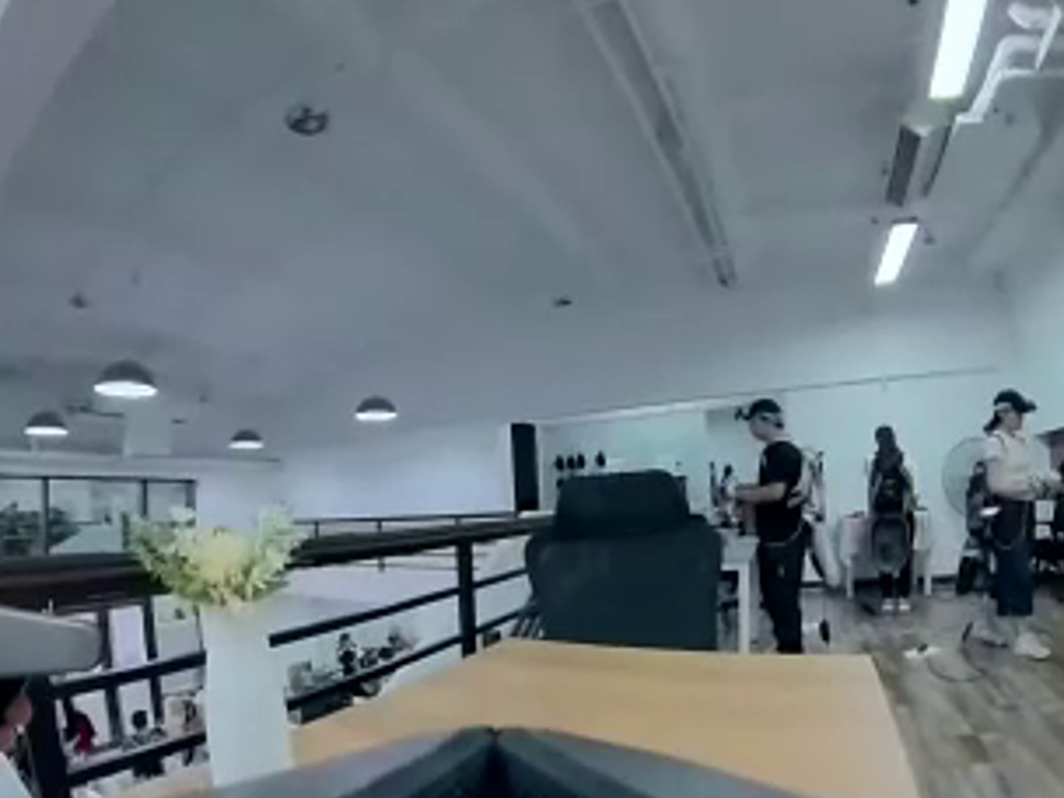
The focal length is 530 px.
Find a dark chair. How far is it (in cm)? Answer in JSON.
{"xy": [624, 568], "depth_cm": 129.7}
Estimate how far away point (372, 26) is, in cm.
217.4
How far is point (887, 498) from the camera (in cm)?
364.4
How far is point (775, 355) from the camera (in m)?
5.014
